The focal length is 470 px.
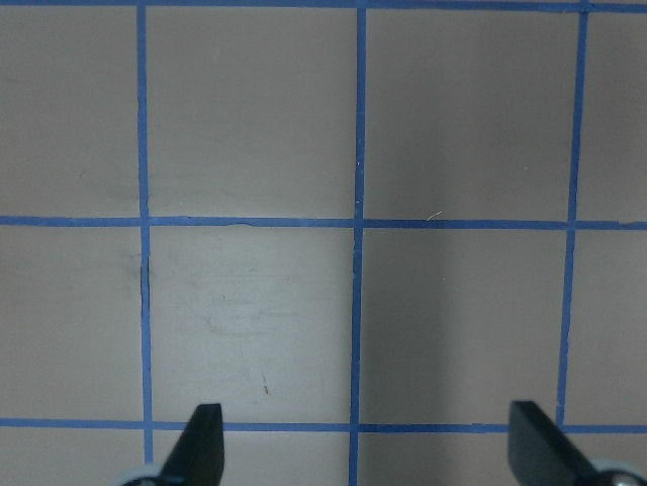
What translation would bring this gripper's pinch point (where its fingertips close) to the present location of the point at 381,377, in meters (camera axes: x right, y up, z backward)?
(0.050, -0.097, -0.381)

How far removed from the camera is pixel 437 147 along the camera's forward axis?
0.522 metres

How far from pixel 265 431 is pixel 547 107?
1.602 ft

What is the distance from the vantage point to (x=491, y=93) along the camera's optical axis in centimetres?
51.7

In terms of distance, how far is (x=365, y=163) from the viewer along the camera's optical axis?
0.523 meters

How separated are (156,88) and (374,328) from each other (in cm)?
36.3

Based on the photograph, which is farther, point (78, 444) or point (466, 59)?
point (78, 444)

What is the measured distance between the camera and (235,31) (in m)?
0.512

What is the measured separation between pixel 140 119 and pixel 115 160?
0.053 meters

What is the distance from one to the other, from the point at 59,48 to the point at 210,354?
38.0cm

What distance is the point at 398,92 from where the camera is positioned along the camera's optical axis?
20.36 inches

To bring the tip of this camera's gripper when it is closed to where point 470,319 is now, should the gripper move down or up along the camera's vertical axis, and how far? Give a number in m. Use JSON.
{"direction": "down", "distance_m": 0.030}

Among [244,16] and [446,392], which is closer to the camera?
[244,16]

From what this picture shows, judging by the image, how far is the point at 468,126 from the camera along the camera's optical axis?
1.706 feet

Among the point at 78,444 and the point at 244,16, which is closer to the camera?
the point at 244,16

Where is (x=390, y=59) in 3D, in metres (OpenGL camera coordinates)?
(0.069, 0.201, -0.514)

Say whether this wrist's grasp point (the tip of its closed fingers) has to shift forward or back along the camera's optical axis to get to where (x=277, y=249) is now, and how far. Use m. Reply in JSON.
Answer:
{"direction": "forward", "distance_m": 0.370}

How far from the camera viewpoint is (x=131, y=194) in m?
0.525

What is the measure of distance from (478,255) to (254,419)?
1.053ft

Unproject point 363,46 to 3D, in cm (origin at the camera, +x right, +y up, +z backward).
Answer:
(3.9, 21.5, -51.3)

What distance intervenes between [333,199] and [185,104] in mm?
194

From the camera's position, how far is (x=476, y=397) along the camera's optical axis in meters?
0.544

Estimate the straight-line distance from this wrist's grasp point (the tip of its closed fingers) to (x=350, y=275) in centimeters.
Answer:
37.3

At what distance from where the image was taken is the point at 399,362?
541 millimetres

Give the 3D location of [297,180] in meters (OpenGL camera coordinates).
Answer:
(-0.034, 0.069, -0.524)
